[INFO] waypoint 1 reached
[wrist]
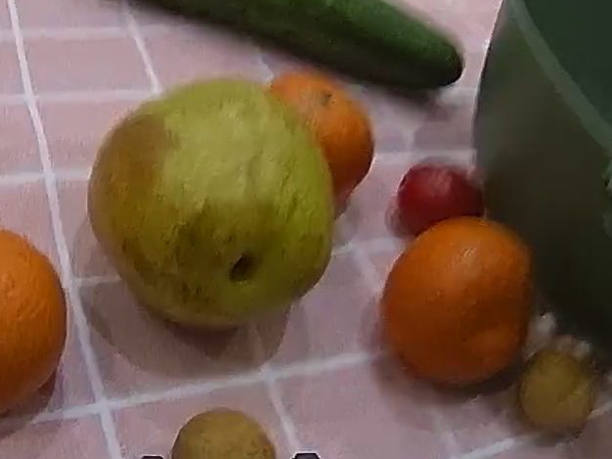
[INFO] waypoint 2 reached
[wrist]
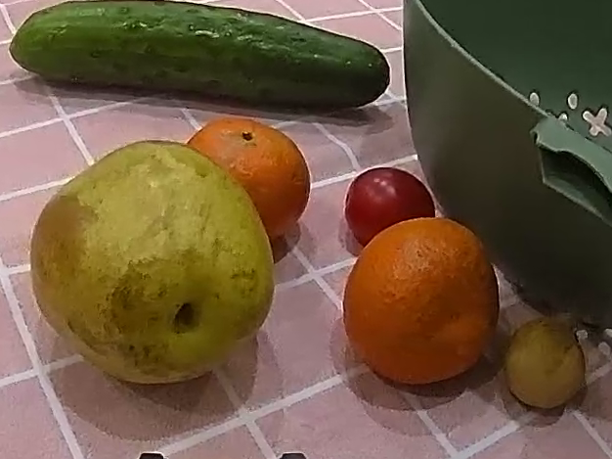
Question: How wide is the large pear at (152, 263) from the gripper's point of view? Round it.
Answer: 6 centimetres

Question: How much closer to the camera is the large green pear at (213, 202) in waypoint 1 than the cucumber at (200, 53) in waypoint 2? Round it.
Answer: 11 centimetres

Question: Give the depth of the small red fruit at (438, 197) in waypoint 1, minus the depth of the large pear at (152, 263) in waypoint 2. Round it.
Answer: 8 centimetres

